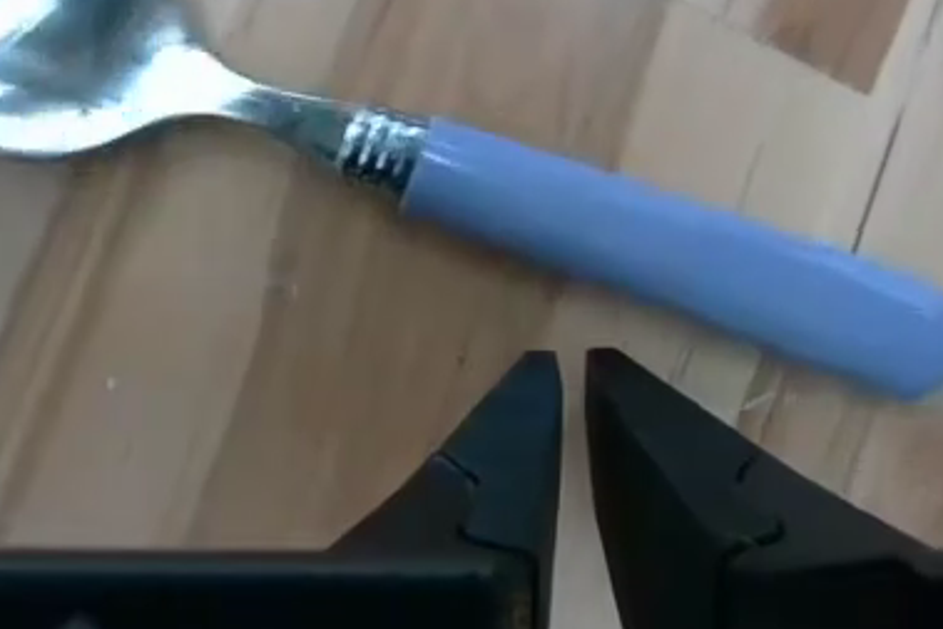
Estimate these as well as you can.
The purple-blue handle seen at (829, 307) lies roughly 3.6 cm from the fingertips.
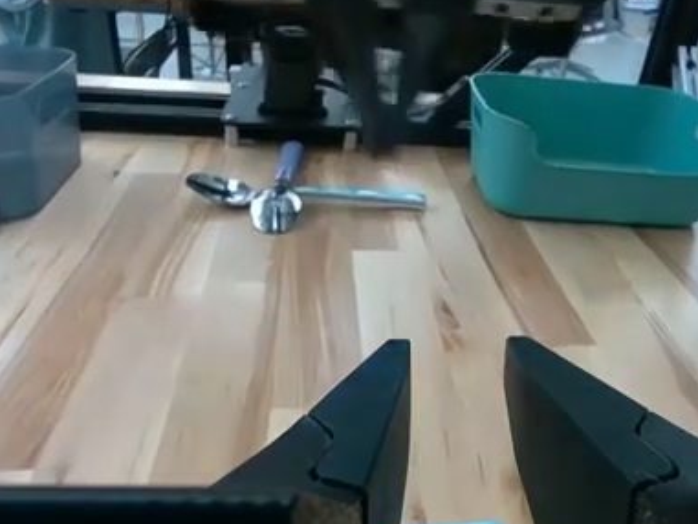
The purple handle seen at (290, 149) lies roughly 44.2 cm from the fingertips.
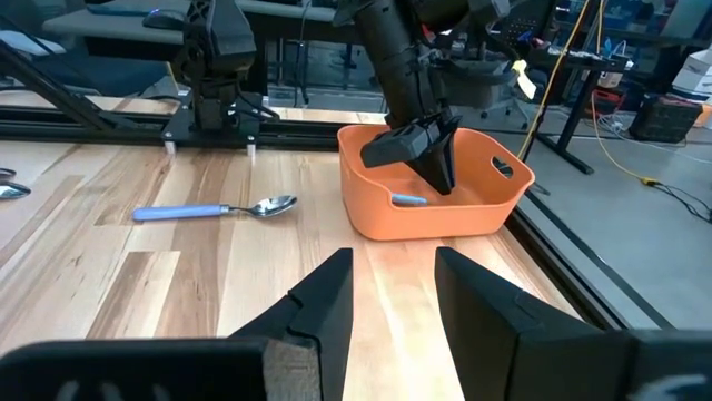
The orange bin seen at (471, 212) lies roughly 29.4 cm from the fingertips.
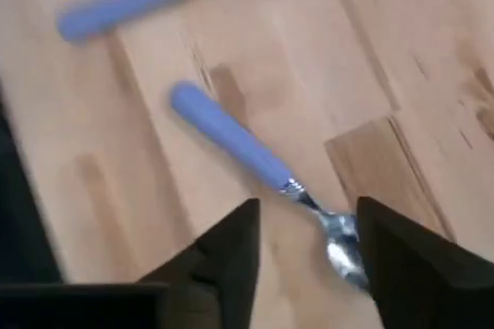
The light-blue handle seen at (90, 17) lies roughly 18.2 cm from the fingertips.
